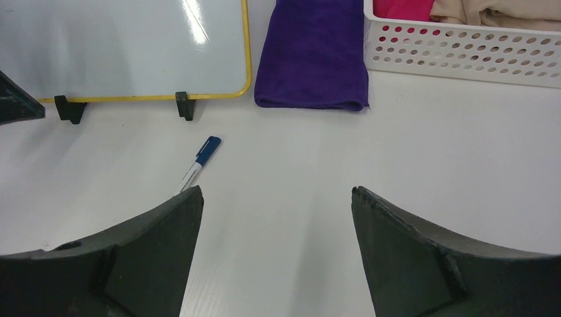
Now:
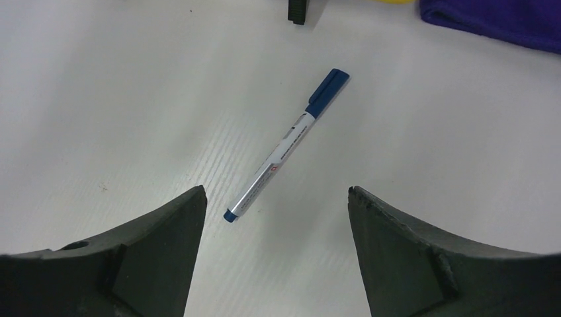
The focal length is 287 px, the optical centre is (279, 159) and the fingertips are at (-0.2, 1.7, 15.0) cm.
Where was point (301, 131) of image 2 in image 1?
[192, 173]
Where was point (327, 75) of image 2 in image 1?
[206, 140]
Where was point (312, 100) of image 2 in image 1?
[199, 154]
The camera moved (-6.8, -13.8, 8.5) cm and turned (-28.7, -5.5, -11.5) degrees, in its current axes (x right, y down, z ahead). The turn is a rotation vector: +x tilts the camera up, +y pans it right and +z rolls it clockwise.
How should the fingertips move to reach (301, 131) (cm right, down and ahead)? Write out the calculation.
Match in image 1: (192, 173)
Lens distortion: small
With the camera's turn undone = (192, 173) rotated by (28.7, 5.5, 11.5) degrees = (227, 4)
Disparity in y = 4 - 131 = -127 px
Pixels from centre = 4 - 159 = -155 px
Depth = (focal length · move down - pixels from centre · move ahead) / disparity = (287 · (-13.8) - (-155) · 8.5) / (-127) = (-3960.6 - (-1317.5)) / (-127) = -2643.1 / (-127) = 20.8 cm
Right of the camera = (x - centre x) · depth / focal length = (301 - 279) · 20.8 / 287 = 1.6 cm
Down from the camera = (y - centre y) · depth / focal length = (131 - 159) · 20.8 / 287 = -2.0 cm
Offset = (right, down, depth) - fingertips = (1.6, -2.0, 20.8) - (-0.2, 1.7, 15.0) = (1.8, -3.7, 5.8) cm
Between the fingers? no
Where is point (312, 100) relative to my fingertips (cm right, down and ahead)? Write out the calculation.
Match in image 1: (199, 154)
Lens distortion: small
With the camera's turn undone = (199, 154) rotated by (28.7, 5.5, 11.5) degrees = (237, -18)
Disparity in y = -18 - 100 = -118 px
Pixels from centre = -18 - 159 = -177 px
Depth = (focal length · move down - pixels from centre · move ahead) / disparity = (287 · (-13.8) - (-177) · 8.5) / (-118) = (-3960.6 - (-1504.5)) / (-118) = -2456.1 / (-118) = 20.8 cm
Right of the camera = (x - centre x) · depth / focal length = (312 - 279) · 20.8 / 287 = 2.4 cm
Down from the camera = (y - centre y) · depth / focal length = (100 - 159) · 20.8 / 287 = -4.3 cm
Offset = (right, down, depth) - fingertips = (2.4, -4.3, 20.8) - (-0.2, 1.7, 15.0) = (2.6, -6.0, 5.8) cm
Between the fingers? no
